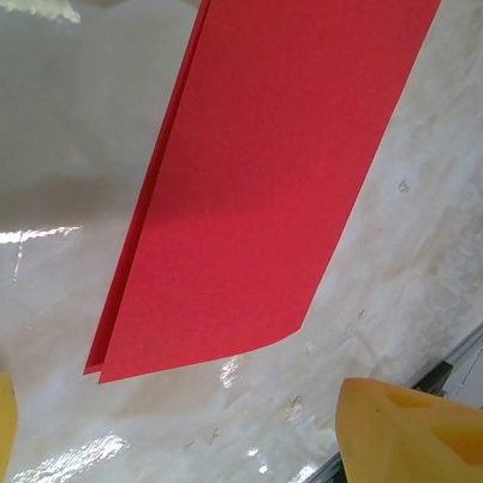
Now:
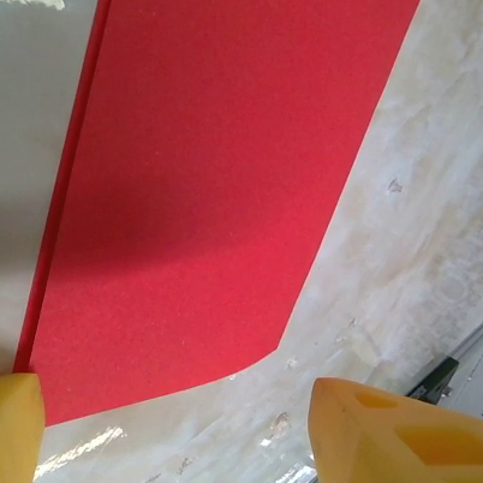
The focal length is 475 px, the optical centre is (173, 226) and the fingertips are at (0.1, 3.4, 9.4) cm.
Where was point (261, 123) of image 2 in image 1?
[303, 123]
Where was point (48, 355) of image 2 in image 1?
[131, 312]
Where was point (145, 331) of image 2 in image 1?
[203, 298]
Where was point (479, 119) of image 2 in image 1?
[476, 130]
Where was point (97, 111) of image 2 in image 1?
[187, 104]
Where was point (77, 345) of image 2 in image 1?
[152, 305]
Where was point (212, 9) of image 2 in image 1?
[275, 26]
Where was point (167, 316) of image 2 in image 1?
[221, 286]
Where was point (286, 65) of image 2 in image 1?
[325, 74]
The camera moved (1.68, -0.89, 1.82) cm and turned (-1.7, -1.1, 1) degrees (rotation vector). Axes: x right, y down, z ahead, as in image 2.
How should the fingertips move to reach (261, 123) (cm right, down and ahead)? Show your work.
In image 1: (303, 123)
Lens distortion: small
Corrected for the turn = (303, 123) rotated by (1.7, 1.1, -1) degrees = (312, 105)
Parallax in x = 312 − 261 = 51 px
Pixels from centre = 312 − 173 = 139 px
Depth = (focal length × move right − pixels from centre × move ahead) ÷ parallax = (475 × 1.68 − 139 × 1.82) ÷ 51 = (798 − 252.98) ÷ 51 = 545.02 ÷ 51 = 10.7 cm
Right of the camera = (x − centre x) × depth ÷ focal length = (261 − 173) × 10.7 ÷ 475 = 2.0 cm
Down from the camera = (y − centre y) × depth ÷ focal length = (123 − 226) × 10.7 ÷ 475 = -2.3 cm
From the fingertips = (right, down, depth) − fingertips = (2.0, -2.3, 10.7) − (0.1, 3.4, 9.4) = (1.9, -5.7, 1.3) cm
Between the fingers? no
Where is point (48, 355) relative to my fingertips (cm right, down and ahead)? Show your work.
In image 1: (131, 312)
Lens distortion: small
Corrected for the turn = (131, 312) rotated by (1.7, 1.1, -1) degrees = (142, 298)
Parallax in x = 142 − 48 = 94 px
Pixels from centre = 142 − 173 = -31 px
Depth = (focal length × move right − pixels from centre × move ahead) ÷ parallax = (475 × 1.68 − (-31) × 1.82) ÷ 94 = (798 − (-56.42)) ÷ 94 = 854.42 ÷ 94 = 9.1 cm
Right of the camera = (x − centre x) × depth ÷ focal length = (48 − 173) × 9.1 ÷ 475 = -2.4 cm
Down from the camera = (y − centre y) × depth ÷ focal length = (355 − 226) × 9.1 ÷ 475 = 2.5 cm
From the fingertips = (right, down, depth) − fingertips = (-2.4, 2.5, 9.1) − (0.1, 3.4, 9.4) = (-2.5, -0.9, -0.3) cm
Between the fingers? maybe
